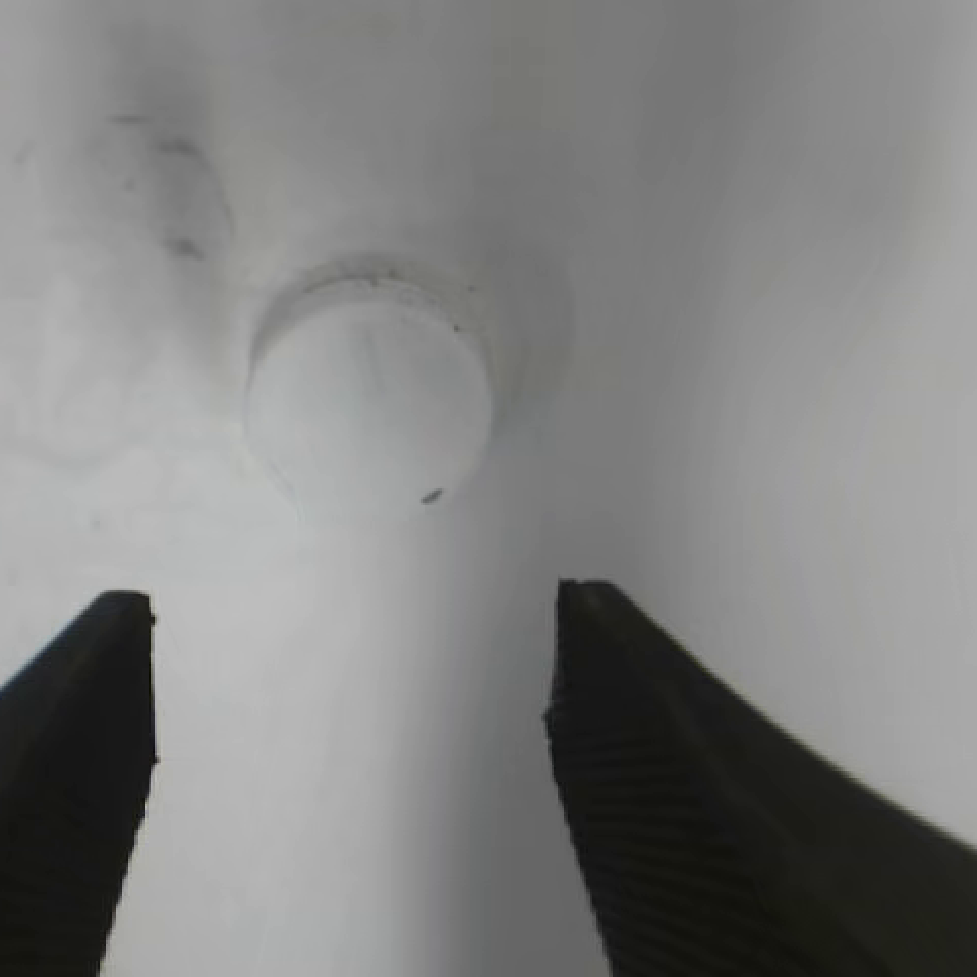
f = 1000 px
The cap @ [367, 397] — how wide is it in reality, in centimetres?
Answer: 3.9 centimetres
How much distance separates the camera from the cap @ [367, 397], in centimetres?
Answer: Depth: 16.0 centimetres.
